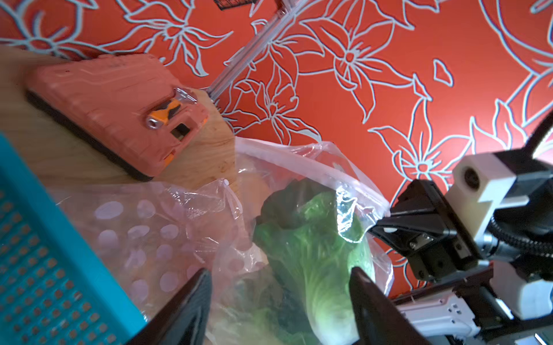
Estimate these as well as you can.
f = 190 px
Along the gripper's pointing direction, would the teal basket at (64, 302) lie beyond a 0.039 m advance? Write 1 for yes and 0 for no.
0
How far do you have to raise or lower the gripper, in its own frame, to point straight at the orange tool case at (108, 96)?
0.043 m up
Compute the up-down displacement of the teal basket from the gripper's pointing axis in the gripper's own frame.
0.070 m down
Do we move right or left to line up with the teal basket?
left
